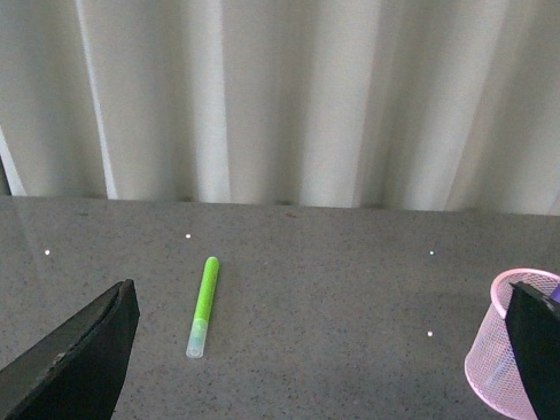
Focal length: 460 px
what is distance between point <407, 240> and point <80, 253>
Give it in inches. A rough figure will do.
16
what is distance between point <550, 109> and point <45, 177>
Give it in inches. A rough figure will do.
27
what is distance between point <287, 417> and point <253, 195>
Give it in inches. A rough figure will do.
13
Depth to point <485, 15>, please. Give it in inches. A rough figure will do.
20
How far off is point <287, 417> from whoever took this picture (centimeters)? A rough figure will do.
38
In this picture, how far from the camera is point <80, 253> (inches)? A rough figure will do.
22
